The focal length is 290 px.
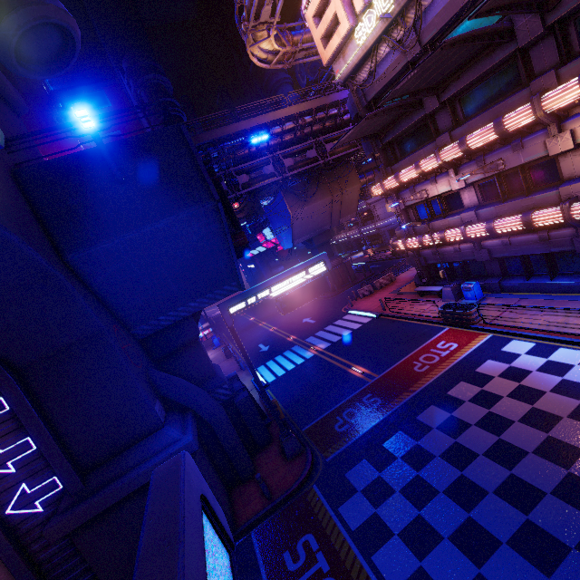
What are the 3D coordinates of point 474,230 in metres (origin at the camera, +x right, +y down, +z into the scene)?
(10.71, -3.45, 16.84)

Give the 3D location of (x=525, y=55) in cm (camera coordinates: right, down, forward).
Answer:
(1023, -1019, 1261)

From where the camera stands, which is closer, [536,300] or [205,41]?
[536,300]

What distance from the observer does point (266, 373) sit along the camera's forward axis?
73.5 feet

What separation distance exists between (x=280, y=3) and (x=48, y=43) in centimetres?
1820

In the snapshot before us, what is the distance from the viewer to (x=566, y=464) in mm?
7914

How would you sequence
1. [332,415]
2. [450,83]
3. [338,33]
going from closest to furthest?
[332,415]
[450,83]
[338,33]

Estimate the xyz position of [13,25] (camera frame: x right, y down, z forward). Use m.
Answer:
(-7.73, -7.37, 8.09)

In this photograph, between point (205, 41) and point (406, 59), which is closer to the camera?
point (406, 59)

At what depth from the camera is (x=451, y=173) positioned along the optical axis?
17094 millimetres

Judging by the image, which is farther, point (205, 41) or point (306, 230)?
point (205, 41)

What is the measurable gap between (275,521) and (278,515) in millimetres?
220

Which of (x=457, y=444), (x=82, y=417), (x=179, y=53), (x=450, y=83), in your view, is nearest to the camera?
(x=82, y=417)

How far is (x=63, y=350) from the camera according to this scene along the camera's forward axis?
882 cm

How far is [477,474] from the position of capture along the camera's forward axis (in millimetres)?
8680

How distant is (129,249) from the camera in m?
9.44

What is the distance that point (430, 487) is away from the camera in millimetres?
8930

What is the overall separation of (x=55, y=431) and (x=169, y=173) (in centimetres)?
871

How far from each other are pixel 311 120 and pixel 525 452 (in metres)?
29.3

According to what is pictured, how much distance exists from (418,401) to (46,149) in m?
67.4

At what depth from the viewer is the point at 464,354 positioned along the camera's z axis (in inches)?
560

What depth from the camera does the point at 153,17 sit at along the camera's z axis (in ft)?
222

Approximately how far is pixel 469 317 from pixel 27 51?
842 inches
